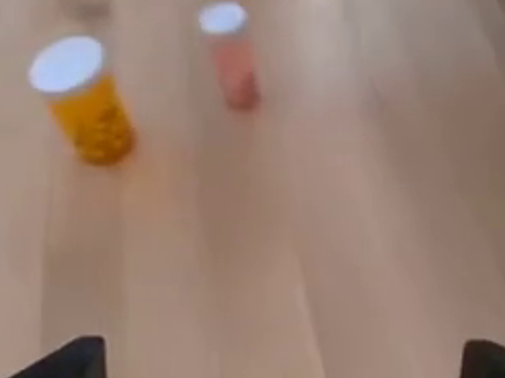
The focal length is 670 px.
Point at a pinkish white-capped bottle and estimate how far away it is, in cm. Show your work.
Location: (220, 17)
Edges: (217, 2), (252, 107)
Apparent span = √((252 − 217)² + (107 − 2)²) = 111 px
Physical span ≈ 6.6 cm
Distance = focal length × physical span ÷ apparent span = 670 × 6.6 ÷ 111 = 39.8 cm
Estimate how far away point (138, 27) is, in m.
0.479
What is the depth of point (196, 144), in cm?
40.5
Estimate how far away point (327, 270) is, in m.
0.338
